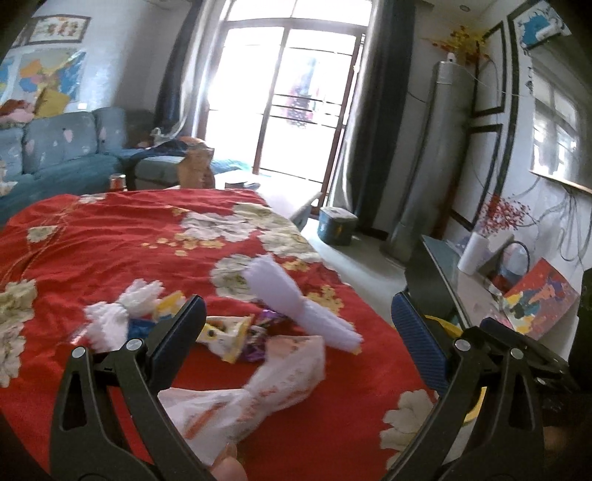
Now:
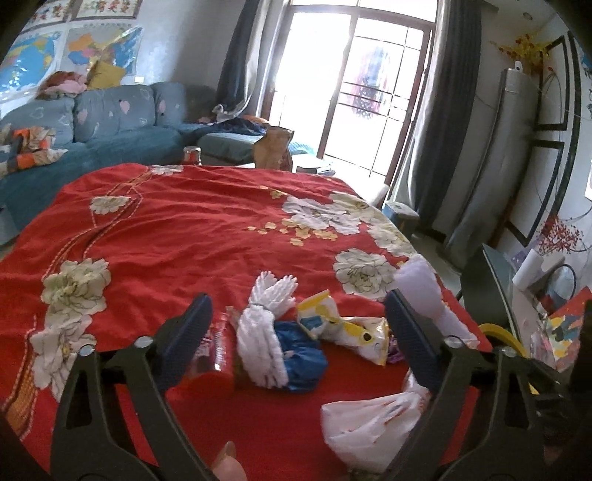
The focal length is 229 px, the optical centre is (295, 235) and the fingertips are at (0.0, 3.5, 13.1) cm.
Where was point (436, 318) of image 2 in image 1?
[295, 315]
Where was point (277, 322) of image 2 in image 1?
[139, 319]
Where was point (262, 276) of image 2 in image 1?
[135, 283]
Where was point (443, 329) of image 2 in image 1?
[304, 327]
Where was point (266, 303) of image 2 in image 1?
[126, 303]
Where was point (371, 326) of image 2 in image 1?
[231, 325]
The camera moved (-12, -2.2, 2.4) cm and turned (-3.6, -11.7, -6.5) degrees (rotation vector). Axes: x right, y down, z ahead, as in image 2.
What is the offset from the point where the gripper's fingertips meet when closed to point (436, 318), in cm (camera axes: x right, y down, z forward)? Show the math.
Same point in image 1: (295, 315)
Lens distortion: too large to triangulate
Depth by eye ≈ 21.0 cm
Right of the camera ≈ 15.9 cm
Down from the camera ≈ 9.3 cm
From the fingertips = (right, down, depth) - fingertips = (15.9, 9.3, 21.0) - (0.0, 3.5, 13.1) = (15.9, 5.8, 7.9) cm
Between the fingers? no
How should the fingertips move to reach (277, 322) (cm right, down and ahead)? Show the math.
Same point in image 1: (139, 319)
Lens distortion: too large to triangulate
Depth by eye ≈ 20.8 cm
Right of the camera ≈ -1.8 cm
Down from the camera ≈ 8.3 cm
From the fingertips = (right, down, depth) - fingertips = (-1.8, 8.3, 20.8) - (0.0, 3.5, 13.1) = (-1.8, 4.8, 7.7) cm
Between the fingers? no
